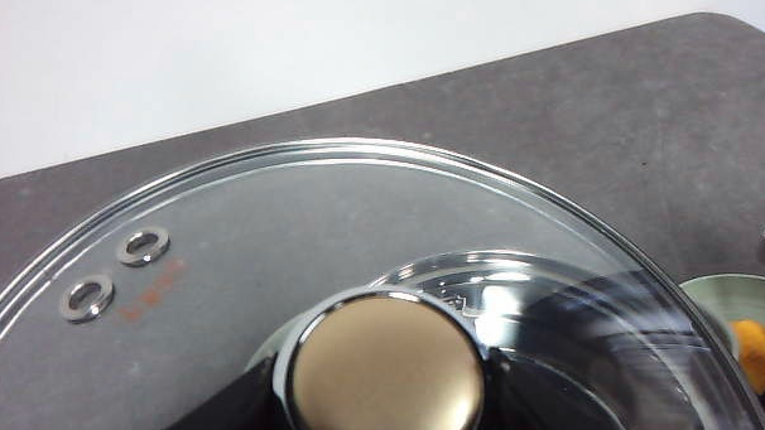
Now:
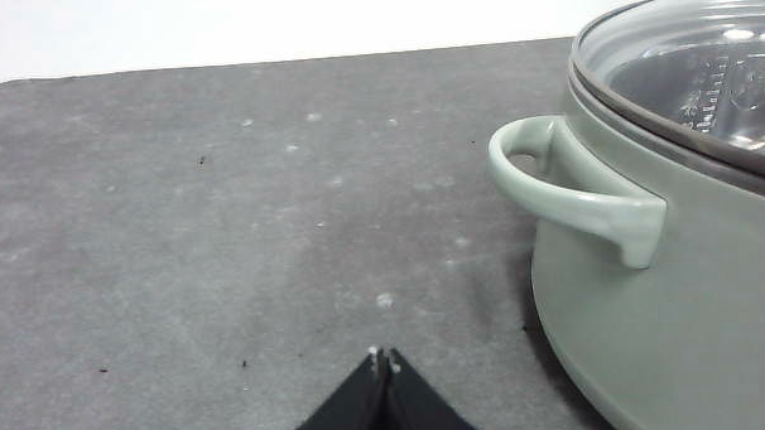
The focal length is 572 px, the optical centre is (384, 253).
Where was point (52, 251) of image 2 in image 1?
out of view
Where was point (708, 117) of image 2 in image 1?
hidden
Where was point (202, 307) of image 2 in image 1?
out of view
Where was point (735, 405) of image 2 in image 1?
out of view
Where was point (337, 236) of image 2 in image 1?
out of view
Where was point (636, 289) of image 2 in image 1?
out of view
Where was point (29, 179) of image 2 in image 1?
out of view
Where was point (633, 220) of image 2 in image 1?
out of view
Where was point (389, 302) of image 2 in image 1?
out of view
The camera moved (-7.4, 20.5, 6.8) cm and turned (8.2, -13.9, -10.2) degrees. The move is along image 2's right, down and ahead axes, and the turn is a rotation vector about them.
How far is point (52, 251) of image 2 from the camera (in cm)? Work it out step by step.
In image 1: out of view, so can't triangulate
Depth by eye: about 40.3 cm
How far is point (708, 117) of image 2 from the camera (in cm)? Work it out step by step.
In image 1: hidden, so can't triangulate
Depth by eye: about 30.0 cm
